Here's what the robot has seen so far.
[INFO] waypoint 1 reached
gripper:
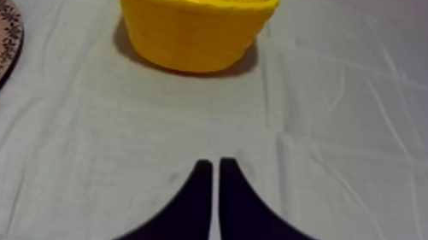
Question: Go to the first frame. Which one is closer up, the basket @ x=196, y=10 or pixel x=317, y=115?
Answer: The basket @ x=196, y=10.

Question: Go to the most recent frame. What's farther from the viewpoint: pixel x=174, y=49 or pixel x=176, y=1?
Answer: Pixel x=174, y=49.

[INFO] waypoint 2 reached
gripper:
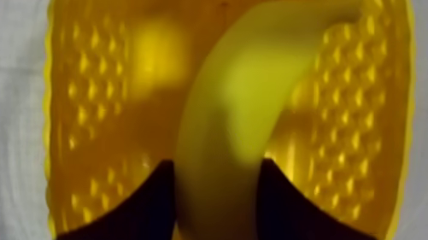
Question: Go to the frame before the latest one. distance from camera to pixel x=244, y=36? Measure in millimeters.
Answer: 342 mm.

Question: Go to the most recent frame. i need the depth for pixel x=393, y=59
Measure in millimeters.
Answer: 163 mm.

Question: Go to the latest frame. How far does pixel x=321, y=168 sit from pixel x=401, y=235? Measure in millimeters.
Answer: 137 mm.

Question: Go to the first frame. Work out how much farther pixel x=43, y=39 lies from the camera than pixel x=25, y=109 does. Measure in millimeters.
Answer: 67 mm.

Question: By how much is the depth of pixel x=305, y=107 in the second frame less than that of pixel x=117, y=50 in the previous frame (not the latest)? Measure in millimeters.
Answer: 136 mm.

